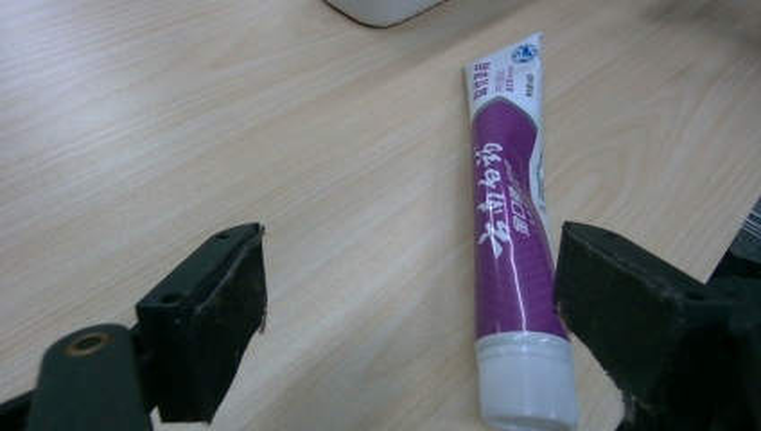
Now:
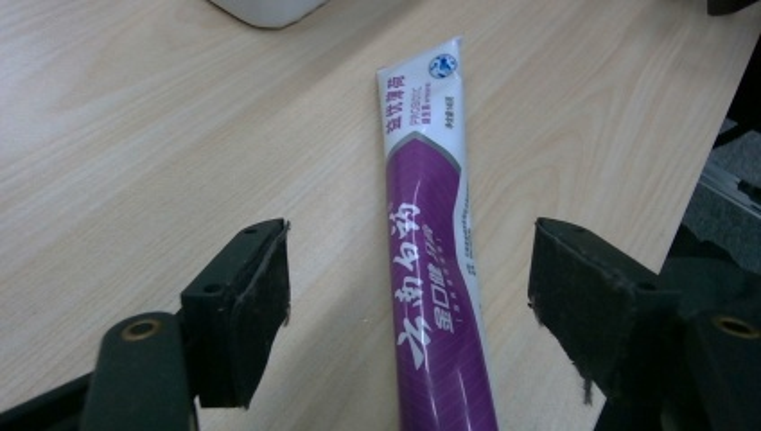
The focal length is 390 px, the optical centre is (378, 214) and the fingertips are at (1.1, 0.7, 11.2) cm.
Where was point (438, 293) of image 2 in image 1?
[517, 207]
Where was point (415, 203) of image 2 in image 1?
[499, 143]
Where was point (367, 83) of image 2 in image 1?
[455, 72]
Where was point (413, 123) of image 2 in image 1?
[498, 90]
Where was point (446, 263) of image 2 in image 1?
[522, 192]
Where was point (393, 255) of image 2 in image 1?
[478, 180]
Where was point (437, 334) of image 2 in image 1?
[515, 235]
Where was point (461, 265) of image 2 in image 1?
[535, 201]
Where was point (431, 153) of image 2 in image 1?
[513, 112]
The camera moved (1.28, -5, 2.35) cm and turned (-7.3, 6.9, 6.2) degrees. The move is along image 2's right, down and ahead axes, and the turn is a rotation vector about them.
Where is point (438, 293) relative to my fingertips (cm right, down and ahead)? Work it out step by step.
Match in image 1: (517, 207)
Lens distortion: small
Corrected for the turn = (517, 207) rotated by (7.3, -6.9, -6.2) degrees = (463, 146)
Parallax in y = 146 − 293 = -147 px
Pixels from centre = 146 − 214 = -68 px
Depth = (focal length × move down − pixels from centre × move ahead) ÷ parallax = (390 × (-5) − (-68) × 2.35) ÷ (-147) = (-1950 − (-159.8)) ÷ (-147) = -1790.2 ÷ (-147) = 12.2 cm
Right of the camera = (x − centre x) × depth ÷ focal length = (438 − 378) × 12.2 ÷ 390 = 1.9 cm
Down from the camera = (y − centre y) × depth ÷ focal length = (293 − 214) × 12.2 ÷ 390 = 2.5 cm
From the fingertips = (right, down, depth) − fingertips = (1.9, 2.5, 12.2) − (1.1, 0.7, 11.2) = (0.8, 1.8, 1.0) cm
Would closing now pinch that exact spot? no
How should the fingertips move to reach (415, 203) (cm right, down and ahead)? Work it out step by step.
Match in image 1: (499, 143)
Lens distortion: small
Corrected for the turn = (499, 143) rotated by (7.3, -6.9, -6.2) degrees = (441, 83)
Parallax in y = 83 − 203 = -120 px
Pixels from centre = 83 − 214 = -131 px
Depth = (focal length × move down − pixels from centre × move ahead) ÷ parallax = (390 × (-5) − (-131) × 2.35) ÷ (-120) = (-1950 − (-307.85)) ÷ (-120) = -1642.15 ÷ (-120) = 13.7 cm
Right of the camera = (x − centre x) × depth ÷ focal length = (415 − 378) × 13.7 ÷ 390 = 1.3 cm
Down from the camera = (y − centre y) × depth ÷ focal length = (203 − 214) × 13.7 ÷ 390 = -0.4 cm
From the fingertips = (right, down, depth) − fingertips = (1.3, -0.4, 13.7) − (1.1, 0.7, 11.2) = (0.2, -1.1, 2.5) cm
Would closing now pinch that exact spot? no
